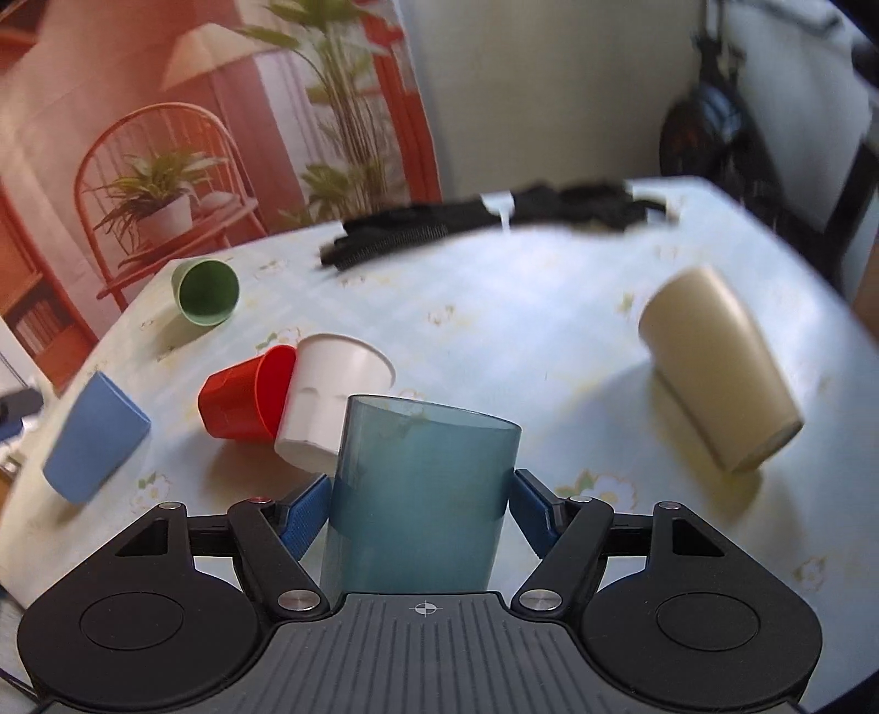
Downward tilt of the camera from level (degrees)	43
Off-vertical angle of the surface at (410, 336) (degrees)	90
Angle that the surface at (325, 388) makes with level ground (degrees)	21
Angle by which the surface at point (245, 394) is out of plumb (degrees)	51
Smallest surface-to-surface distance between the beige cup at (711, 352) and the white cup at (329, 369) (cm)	15.0
